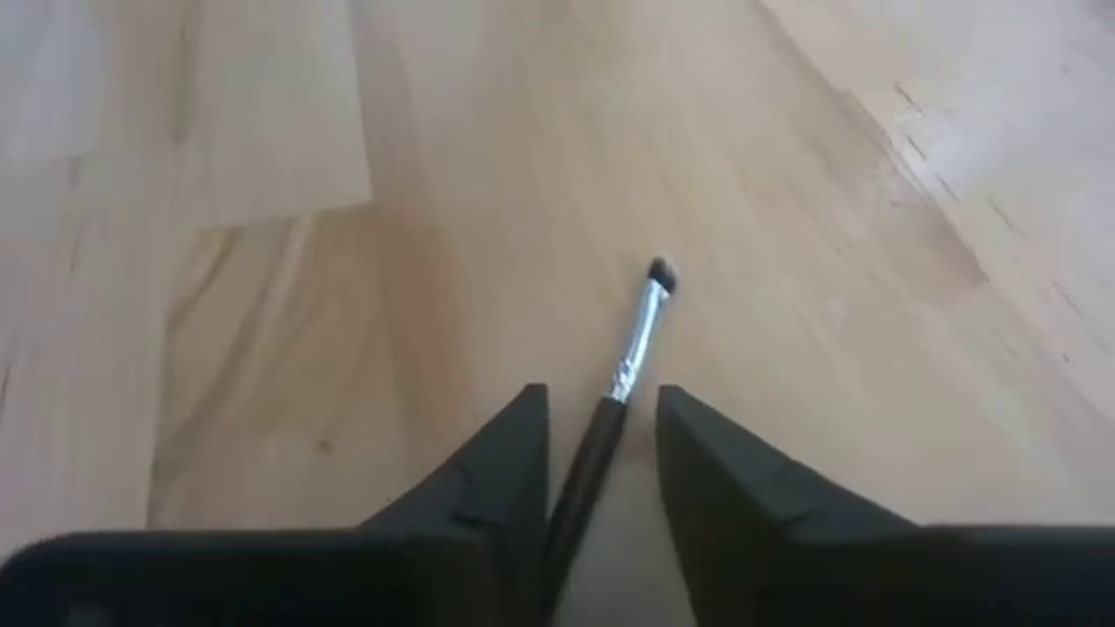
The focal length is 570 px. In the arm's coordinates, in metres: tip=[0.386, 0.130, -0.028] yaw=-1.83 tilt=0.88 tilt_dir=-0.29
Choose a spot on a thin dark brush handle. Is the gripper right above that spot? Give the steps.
Thin dark brush handle: pixel (586, 476)
Going straight down, the gripper lands at: (607, 413)
Error right in the image ≈ -0.005 m
Error up in the image ≈ -0.014 m
Image right, in the arm's axes = (cos(yaw), sin(yaw)) = (cos(-1.83), sin(-1.83)) = (-0.256, -0.967)
Image up, in the arm's axes = (-sin(yaw), cos(yaw)) = (0.967, -0.256)
Move = error right × image right + error up × image up = -0.005 × (-0.256, -0.967) + (-0.014) × (0.967, -0.256) = (-0.012, 0.008) m
Goal = tip + move = (0.386, 0.130) + (-0.012, 0.008) = (0.374, 0.138) m
Length of the move = √((-0.012)² + 0.008²) = 0.014 m
Lined up (within 0.02 m)? 0.014 < 0.02, so yes
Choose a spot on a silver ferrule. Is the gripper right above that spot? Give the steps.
Silver ferrule: pixel (629, 368)
Going straight down, the gripper lands at: (607, 413)
Error right in the image ≈ 0.004 m
Error up in the image ≈ 0.007 m
Image right, in the arm's axes = (cos(yaw), sin(yaw)) = (cos(-1.83), sin(-1.83)) = (-0.256, -0.967)
Image up, in the arm's axes = (-sin(yaw), cos(yaw)) = (0.967, -0.256)
Move = error right × image right + error up × image up = 0.004 × (-0.256, -0.967) + 0.007 × (0.967, -0.256) = (0.006, -0.006) m
Goal = tip + move = (0.386, 0.130) + (0.006, -0.006) = (0.392, 0.124) m
Length of the move = √(0.006² + (-0.006)²) = 0.008 m
Lined up (within 0.02 m)? 0.008 < 0.02, so yes
